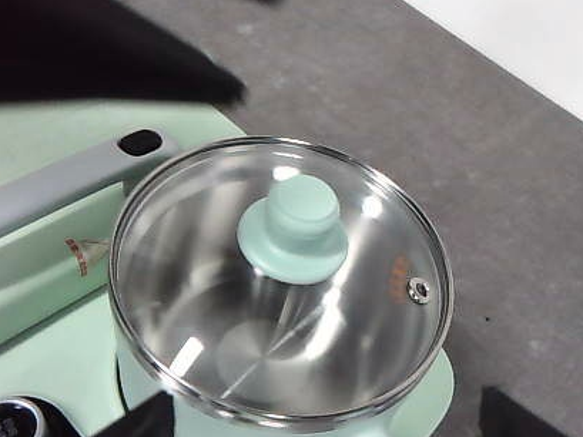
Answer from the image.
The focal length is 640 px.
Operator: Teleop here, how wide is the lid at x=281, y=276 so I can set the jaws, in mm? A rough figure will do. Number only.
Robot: 154
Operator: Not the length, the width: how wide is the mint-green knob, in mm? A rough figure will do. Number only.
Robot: 44
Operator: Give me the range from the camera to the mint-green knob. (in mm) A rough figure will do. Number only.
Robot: 260
